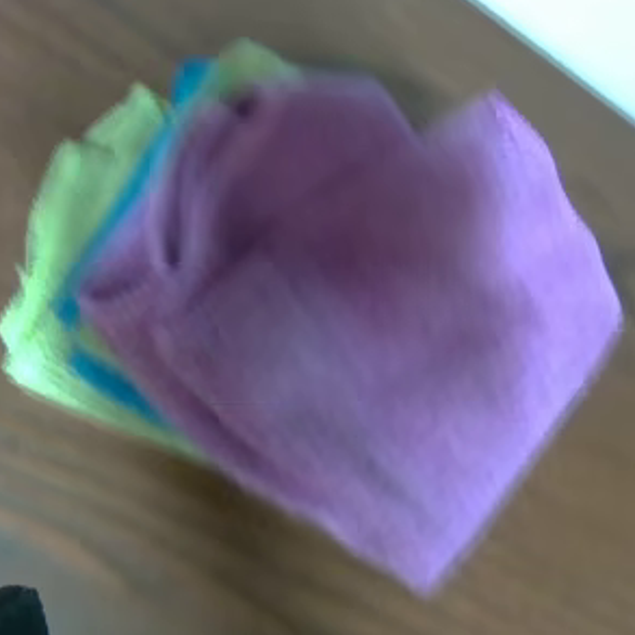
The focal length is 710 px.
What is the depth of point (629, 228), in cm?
43.5
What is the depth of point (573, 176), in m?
0.417
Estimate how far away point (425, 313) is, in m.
0.221
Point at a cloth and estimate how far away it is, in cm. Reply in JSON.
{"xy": [350, 300], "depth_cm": 20.8}
